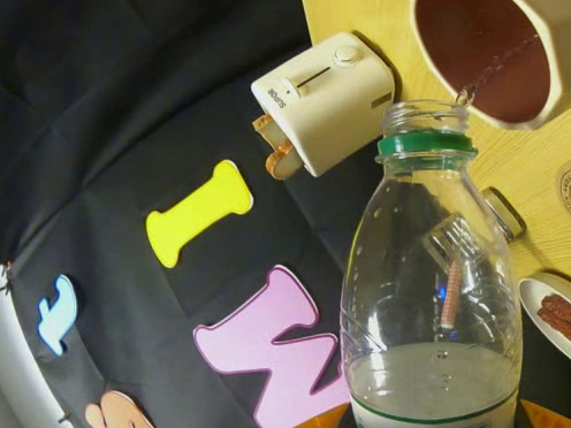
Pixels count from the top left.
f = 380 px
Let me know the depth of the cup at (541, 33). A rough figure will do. 3 inches
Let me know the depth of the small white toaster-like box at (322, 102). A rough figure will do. 17 inches
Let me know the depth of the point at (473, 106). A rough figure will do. 6 inches
